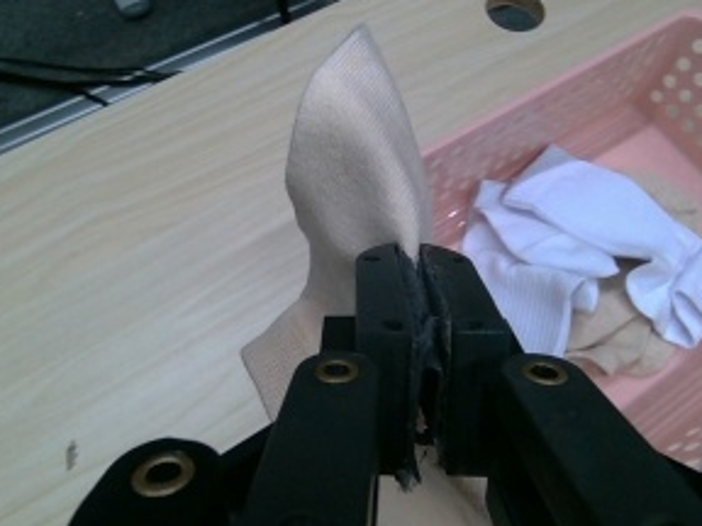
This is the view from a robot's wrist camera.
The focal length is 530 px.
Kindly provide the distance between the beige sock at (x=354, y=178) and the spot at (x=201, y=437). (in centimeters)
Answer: 23.1 cm
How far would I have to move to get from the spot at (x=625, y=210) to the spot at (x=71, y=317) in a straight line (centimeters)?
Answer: 36.0 cm
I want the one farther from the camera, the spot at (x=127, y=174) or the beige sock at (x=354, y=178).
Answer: The spot at (x=127, y=174)
